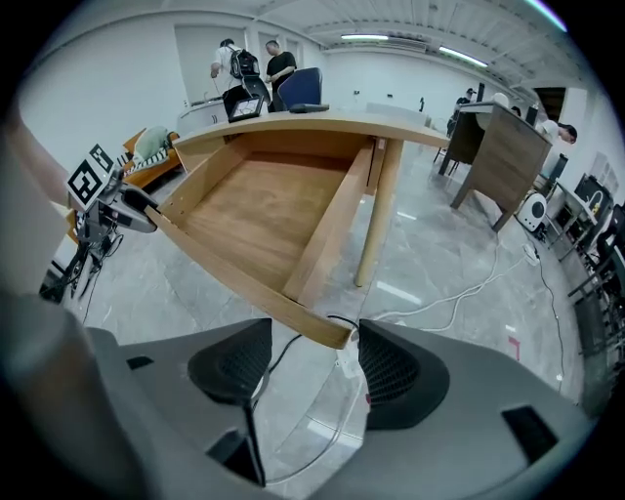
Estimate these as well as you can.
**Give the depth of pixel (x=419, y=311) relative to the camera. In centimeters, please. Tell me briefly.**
Pixel (x=419, y=311) is at a depth of 40.9 centimeters.

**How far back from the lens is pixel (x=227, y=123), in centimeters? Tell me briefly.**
Pixel (x=227, y=123) sits 39.3 centimeters from the camera.

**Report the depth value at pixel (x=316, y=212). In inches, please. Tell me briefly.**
From where the picture was taken, pixel (x=316, y=212) is about 8.8 inches away.

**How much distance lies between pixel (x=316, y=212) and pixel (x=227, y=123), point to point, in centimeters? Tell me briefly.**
Pixel (x=227, y=123) lies at a distance from pixel (x=316, y=212) of about 53.5 centimeters.

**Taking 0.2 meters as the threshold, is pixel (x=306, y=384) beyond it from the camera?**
Yes.

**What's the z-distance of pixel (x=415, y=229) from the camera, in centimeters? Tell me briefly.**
Along the camera's viewing axis, pixel (x=415, y=229) is 65.3 centimeters out.

